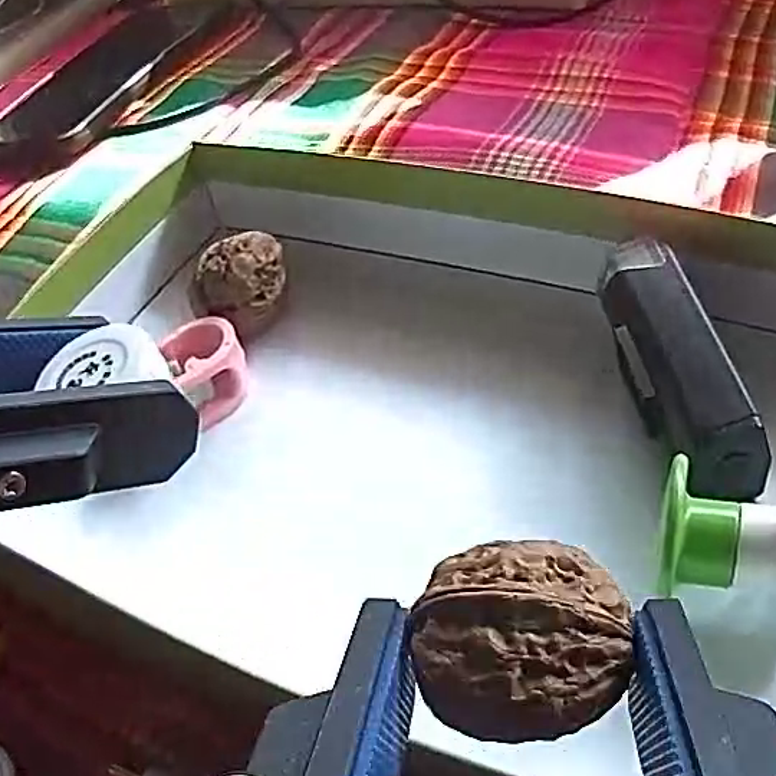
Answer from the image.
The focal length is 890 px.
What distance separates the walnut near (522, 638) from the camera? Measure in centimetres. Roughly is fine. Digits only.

11

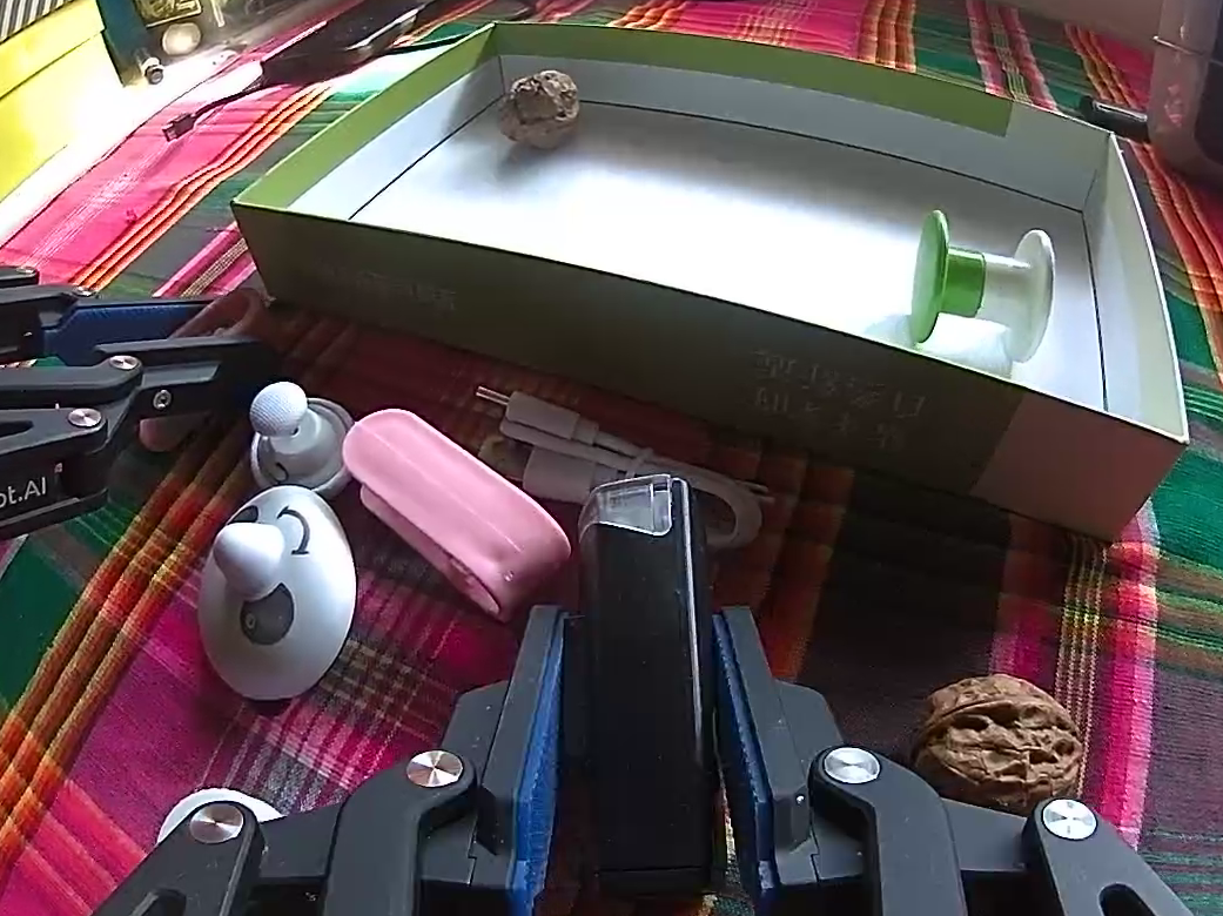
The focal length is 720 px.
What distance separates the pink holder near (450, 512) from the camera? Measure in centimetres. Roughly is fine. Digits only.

12

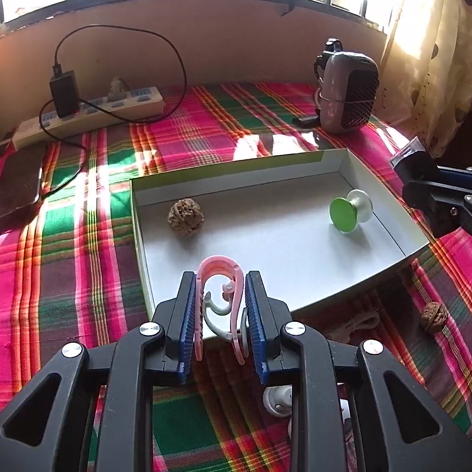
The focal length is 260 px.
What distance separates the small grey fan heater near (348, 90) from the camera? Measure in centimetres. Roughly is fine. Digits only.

30

